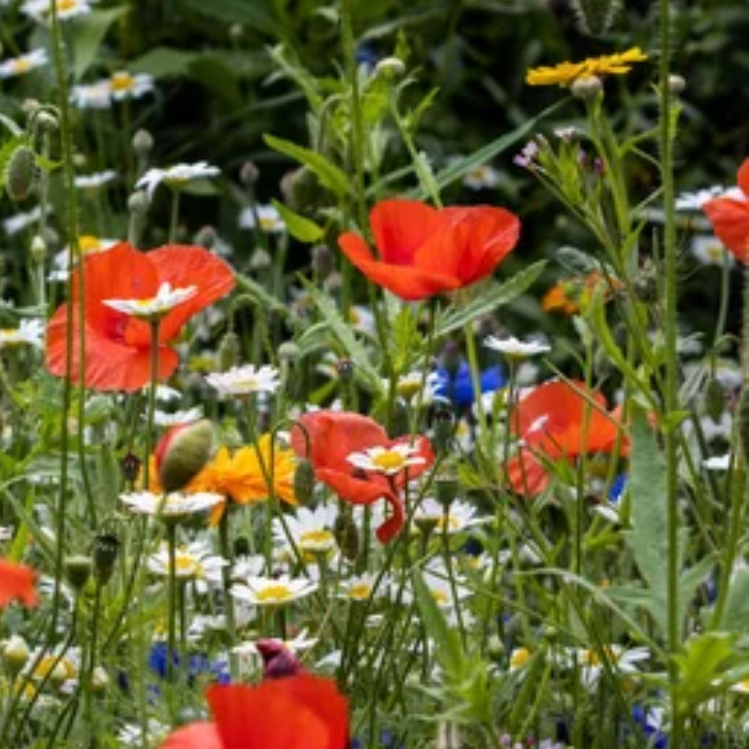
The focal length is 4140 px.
Measured from the camera, the yellow flower at (x=587, y=68) is 45 inches away.
The estimated depth of the green leaf at (x=651, y=514) from the camera is 38 inches.
